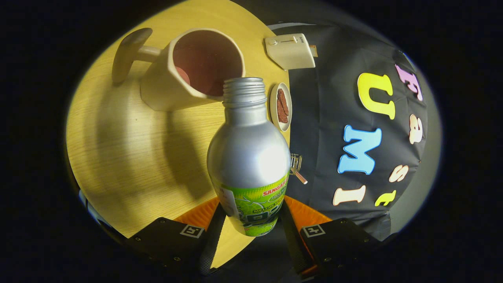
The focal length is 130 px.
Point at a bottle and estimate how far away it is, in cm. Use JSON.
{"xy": [248, 150], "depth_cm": 7.4}
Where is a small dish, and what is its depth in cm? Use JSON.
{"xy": [275, 119], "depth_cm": 42.4}
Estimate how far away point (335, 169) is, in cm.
65.7
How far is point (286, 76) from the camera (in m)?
0.555
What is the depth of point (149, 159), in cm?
14.5
